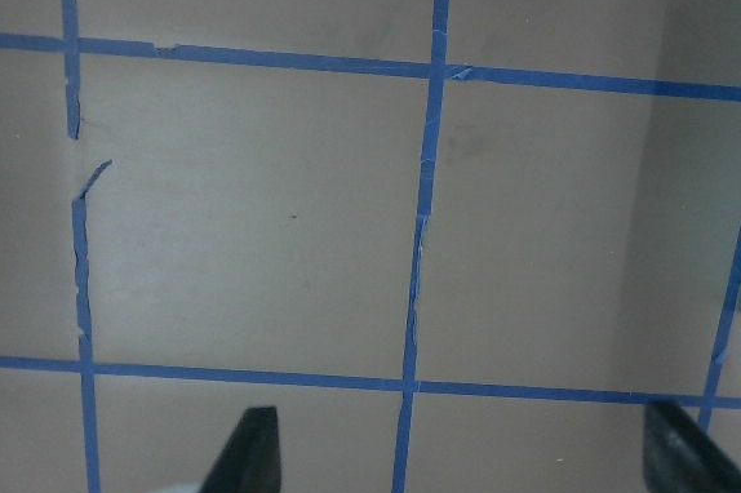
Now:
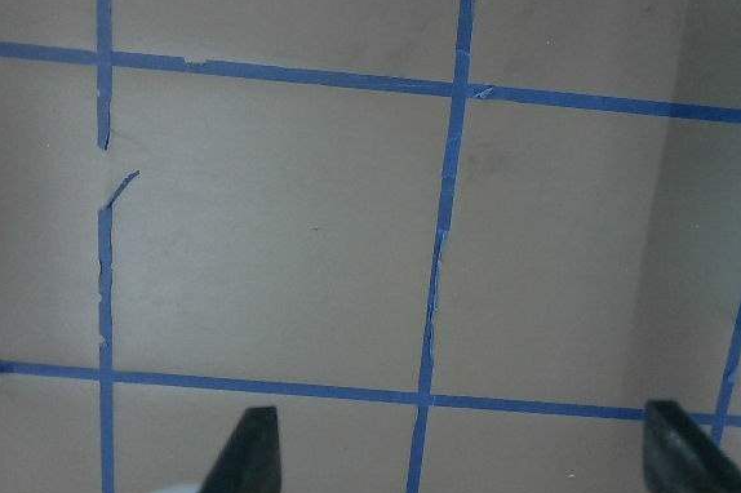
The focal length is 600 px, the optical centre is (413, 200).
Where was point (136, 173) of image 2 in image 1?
[108, 162]
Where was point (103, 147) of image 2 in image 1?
[74, 137]
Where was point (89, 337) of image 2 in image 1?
[68, 329]
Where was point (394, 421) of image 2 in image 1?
[379, 408]
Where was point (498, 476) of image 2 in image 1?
[486, 462]
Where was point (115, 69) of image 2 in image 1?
[83, 56]
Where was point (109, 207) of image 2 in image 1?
[82, 197]
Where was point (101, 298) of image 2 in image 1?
[78, 290]
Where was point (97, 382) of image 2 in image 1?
[78, 374]
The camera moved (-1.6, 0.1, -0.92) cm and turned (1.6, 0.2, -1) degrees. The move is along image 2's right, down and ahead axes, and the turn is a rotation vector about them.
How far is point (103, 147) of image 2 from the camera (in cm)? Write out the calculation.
In image 1: (74, 137)
Lens distortion: small
With the camera's turn undone = (74, 137) rotated by (-1.6, -0.2, 1) degrees = (73, 148)
Shift in x = 73 - 103 = -30 px
Pixels from centre = 73 - 413 = -340 px
Depth = (focal length * move right - pixels from centre * move ahead) / shift = (600 * (-1.6) - (-340) * (-0.92)) / (-30) = (-960 - 312.8) / (-30) = -1272.8 / (-30) = 42.4 cm
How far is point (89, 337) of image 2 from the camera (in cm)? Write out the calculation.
In image 1: (68, 329)
Lens distortion: small
With the camera's turn undone = (68, 329) rotated by (-1.6, -0.2, 1) degrees = (61, 341)
Shift in x = 61 - 89 = -28 px
Pixels from centre = 61 - 413 = -352 px
Depth = (focal length * move right - pixels from centre * move ahead) / shift = (600 * (-1.6) - (-352) * (-0.92)) / (-28) = (-960 - 323.84) / (-28) = -1283.84 / (-28) = 45.9 cm
